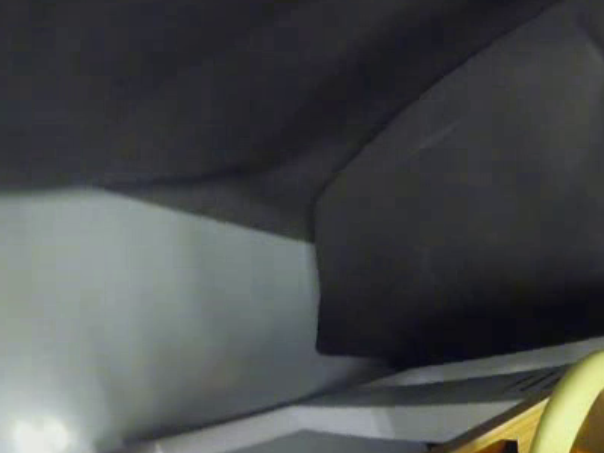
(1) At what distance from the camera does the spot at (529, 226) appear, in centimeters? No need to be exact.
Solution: About 58cm.
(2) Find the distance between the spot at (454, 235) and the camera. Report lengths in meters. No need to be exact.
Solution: 0.65m, roughly.
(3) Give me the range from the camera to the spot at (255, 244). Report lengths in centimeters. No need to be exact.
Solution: About 95cm from the camera.
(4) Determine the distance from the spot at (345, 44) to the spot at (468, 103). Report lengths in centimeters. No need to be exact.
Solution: The distance is about 19cm.
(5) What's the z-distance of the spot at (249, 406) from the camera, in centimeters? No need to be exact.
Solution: 83cm or so.
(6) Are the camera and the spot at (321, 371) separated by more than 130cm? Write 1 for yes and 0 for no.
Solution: 0
